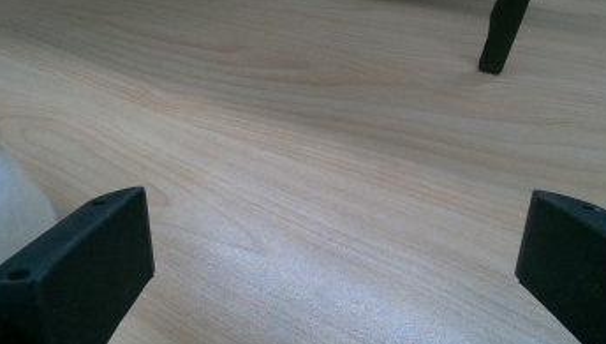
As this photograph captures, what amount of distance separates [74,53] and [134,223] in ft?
0.849

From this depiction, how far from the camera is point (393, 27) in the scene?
0.995 feet

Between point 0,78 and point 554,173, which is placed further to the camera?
point 0,78

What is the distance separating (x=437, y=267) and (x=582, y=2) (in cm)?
32.3

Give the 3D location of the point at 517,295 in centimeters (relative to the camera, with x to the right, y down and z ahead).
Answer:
(7.8, 4.5, 14.0)

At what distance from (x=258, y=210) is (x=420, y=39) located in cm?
19.7

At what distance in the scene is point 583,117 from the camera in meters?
0.216

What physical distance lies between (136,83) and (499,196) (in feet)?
0.724

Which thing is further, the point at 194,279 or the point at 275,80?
the point at 275,80

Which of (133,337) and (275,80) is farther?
(275,80)

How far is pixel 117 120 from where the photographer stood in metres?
0.220

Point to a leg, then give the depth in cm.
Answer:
[508,14], 22.1 cm

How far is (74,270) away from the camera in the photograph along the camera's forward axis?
0.063 metres

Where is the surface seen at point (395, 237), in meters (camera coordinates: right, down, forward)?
(0.038, 0.027, 0.159)

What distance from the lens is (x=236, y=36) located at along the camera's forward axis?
11.47 inches

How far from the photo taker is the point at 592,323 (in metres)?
0.070

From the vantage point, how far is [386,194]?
17.6 cm

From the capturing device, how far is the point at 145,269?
8.9cm
